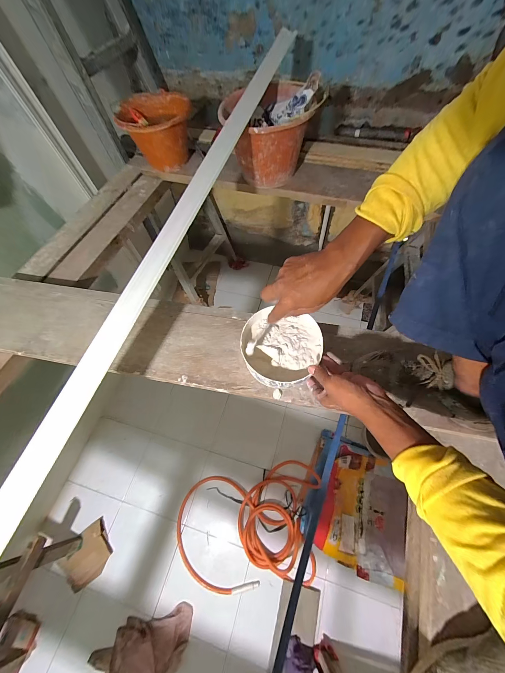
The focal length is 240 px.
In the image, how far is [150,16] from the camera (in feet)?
3.713

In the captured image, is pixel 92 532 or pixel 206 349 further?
pixel 92 532

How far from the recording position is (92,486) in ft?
4.832

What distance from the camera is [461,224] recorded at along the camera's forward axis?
233 mm

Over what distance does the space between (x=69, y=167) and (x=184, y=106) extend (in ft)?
1.955

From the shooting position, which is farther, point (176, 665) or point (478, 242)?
point (176, 665)

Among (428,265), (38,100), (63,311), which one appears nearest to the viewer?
(428,265)

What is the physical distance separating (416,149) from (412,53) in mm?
1175

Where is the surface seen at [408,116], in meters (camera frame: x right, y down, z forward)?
(0.695, -0.972, 1.111)

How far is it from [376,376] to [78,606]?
6.705 feet

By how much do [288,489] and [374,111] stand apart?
1.959 m

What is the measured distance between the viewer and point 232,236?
203.7 cm

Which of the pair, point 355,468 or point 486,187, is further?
point 355,468

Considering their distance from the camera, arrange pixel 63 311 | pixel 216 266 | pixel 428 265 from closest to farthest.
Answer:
pixel 428 265 < pixel 63 311 < pixel 216 266

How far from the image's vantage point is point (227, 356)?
57.8cm

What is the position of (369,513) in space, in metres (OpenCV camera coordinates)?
(0.650, 0.992, 1.308)

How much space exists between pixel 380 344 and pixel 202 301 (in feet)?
4.991

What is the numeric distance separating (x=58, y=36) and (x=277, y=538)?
228.1cm

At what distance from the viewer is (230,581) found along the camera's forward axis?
1.227 meters

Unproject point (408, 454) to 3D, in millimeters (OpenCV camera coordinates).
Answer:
(198, 151, 301)

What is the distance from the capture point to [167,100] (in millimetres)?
924

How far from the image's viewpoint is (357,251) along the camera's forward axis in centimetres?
33.8

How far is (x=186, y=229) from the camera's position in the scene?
55.5 centimetres
